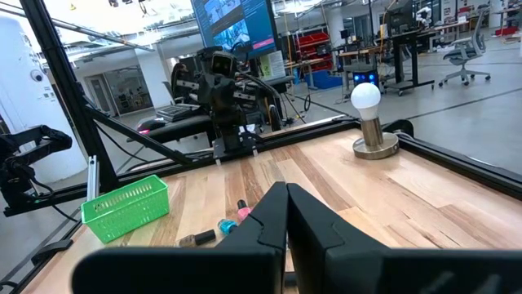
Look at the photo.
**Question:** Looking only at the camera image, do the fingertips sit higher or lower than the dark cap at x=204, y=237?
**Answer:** Higher.

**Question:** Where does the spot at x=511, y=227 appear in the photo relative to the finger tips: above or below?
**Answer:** Below.

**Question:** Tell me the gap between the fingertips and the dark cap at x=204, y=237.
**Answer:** Roughly 34.2cm.

